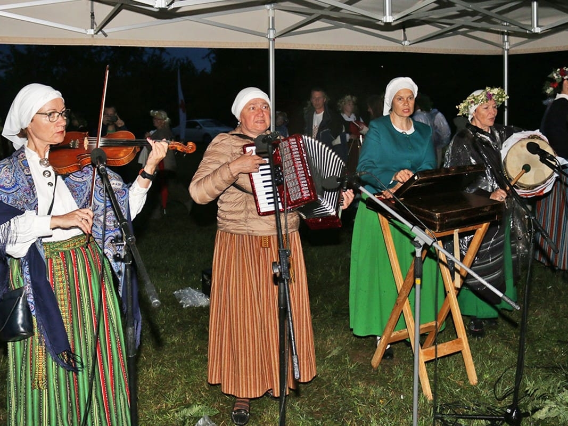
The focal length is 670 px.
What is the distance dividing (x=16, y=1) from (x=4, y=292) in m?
3.90

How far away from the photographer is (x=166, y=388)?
474 centimetres

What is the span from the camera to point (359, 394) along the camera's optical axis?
4545 millimetres

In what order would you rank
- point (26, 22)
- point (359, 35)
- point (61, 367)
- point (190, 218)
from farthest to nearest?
point (190, 218) > point (359, 35) > point (26, 22) > point (61, 367)

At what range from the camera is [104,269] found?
342 cm

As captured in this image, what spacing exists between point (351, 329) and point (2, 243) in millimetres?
3417

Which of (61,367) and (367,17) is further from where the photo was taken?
(367,17)

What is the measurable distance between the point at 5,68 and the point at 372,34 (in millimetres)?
20193

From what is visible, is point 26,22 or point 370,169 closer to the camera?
point 370,169

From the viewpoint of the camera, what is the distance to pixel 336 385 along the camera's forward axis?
471 centimetres

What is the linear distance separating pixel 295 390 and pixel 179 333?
155cm

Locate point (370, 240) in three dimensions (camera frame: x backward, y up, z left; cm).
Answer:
(-489, -20, -63)

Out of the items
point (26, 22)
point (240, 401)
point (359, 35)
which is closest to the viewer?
point (240, 401)

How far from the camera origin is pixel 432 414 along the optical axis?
13.6 ft

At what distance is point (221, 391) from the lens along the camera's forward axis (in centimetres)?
457

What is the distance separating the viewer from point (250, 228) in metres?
4.03

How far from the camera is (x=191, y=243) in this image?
9393 mm

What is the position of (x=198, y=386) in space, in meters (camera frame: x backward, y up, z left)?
(-4.73, -1.22, 0.60)

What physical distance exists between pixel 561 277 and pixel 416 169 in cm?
307

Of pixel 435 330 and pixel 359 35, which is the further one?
pixel 359 35

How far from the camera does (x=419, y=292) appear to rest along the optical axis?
326 cm

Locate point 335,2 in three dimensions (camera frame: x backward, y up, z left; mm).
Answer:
(-6166, 1924, -473)

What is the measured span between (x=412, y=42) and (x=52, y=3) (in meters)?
4.16
